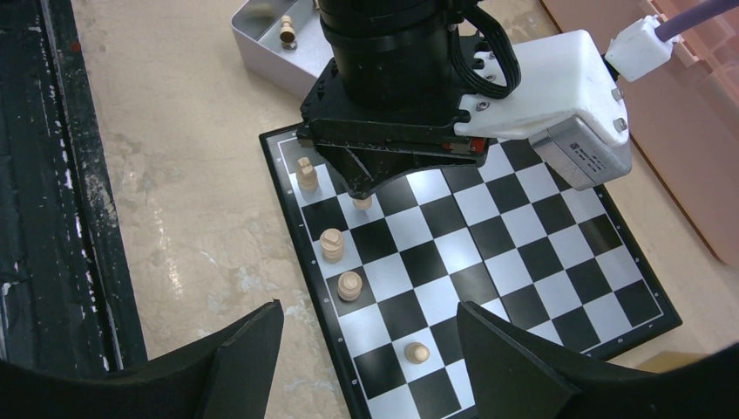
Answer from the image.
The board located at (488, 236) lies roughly 20 centimeters from the fingertips.
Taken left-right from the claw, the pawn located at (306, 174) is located 5 centimeters left.
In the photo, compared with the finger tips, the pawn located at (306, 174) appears higher.
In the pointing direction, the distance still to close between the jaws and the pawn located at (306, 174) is 15 centimeters.
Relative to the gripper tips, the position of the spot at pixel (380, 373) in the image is lower.
